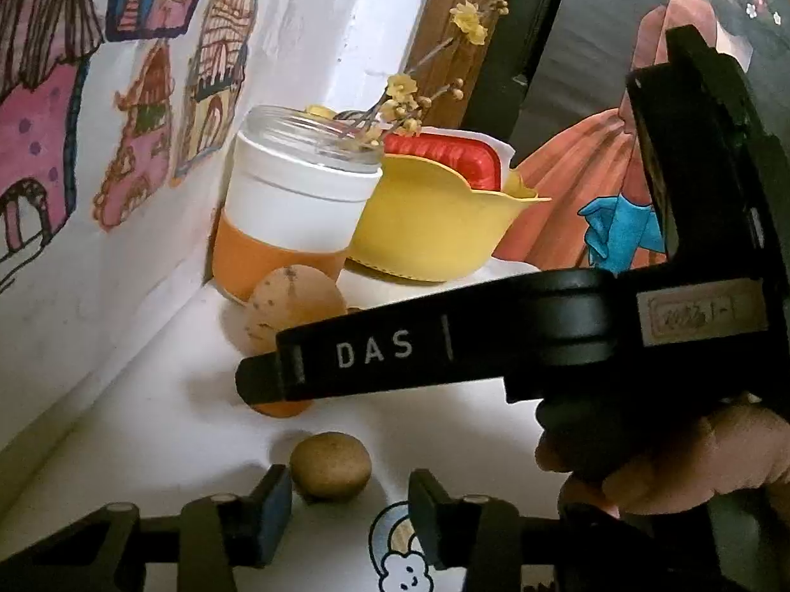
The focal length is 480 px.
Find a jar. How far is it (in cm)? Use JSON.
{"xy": [300, 186], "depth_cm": 22.3}
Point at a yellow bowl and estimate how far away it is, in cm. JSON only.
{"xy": [424, 226], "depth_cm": 30.8}
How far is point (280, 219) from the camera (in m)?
0.234
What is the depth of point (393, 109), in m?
0.257
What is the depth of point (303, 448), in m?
0.170
